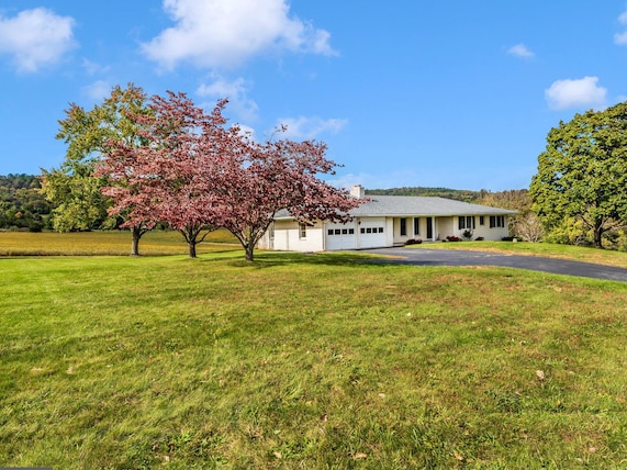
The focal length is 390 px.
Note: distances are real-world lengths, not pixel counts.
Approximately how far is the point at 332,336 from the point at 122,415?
328 cm

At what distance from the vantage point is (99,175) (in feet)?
72.1

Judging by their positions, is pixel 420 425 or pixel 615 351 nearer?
pixel 420 425

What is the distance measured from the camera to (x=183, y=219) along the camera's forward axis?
1541cm

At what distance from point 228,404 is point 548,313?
7.01 metres

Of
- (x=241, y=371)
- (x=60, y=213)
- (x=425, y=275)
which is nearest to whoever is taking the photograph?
(x=241, y=371)

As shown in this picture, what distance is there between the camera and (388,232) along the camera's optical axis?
1216 inches

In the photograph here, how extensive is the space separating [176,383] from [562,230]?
122 ft

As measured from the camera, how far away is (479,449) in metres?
3.37

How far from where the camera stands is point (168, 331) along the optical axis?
6557 millimetres

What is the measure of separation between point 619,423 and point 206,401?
4.19m

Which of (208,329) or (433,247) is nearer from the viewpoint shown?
(208,329)

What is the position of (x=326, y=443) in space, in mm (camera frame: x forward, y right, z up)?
(3454, 117, -1851)

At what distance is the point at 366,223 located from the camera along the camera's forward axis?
2934 centimetres

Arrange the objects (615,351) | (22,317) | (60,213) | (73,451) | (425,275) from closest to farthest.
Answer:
1. (73,451)
2. (615,351)
3. (22,317)
4. (425,275)
5. (60,213)

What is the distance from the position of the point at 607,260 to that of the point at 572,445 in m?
21.7

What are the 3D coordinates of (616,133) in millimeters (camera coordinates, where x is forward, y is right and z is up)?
(28355, 22499, 7538)

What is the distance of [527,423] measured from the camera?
3.79 m

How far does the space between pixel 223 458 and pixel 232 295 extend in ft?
20.8

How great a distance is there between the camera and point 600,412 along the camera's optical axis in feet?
13.2

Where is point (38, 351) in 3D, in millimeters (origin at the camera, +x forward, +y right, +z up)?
(5501, -3861, -1645)

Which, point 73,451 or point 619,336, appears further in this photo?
point 619,336

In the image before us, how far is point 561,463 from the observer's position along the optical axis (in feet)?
10.5
